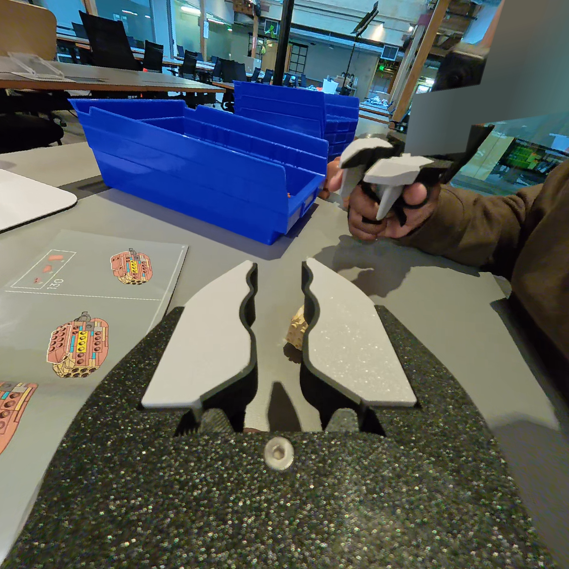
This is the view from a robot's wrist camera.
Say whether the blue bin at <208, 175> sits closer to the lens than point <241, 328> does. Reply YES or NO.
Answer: NO.
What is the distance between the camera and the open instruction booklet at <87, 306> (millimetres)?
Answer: 200 millimetres.
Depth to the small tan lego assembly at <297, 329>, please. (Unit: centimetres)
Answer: 19.4 centimetres.
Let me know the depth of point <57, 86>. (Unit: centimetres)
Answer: 127.8 centimetres.
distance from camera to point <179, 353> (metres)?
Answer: 0.075 metres.
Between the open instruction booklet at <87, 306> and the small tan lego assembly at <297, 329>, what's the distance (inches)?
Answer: 6.6 inches.
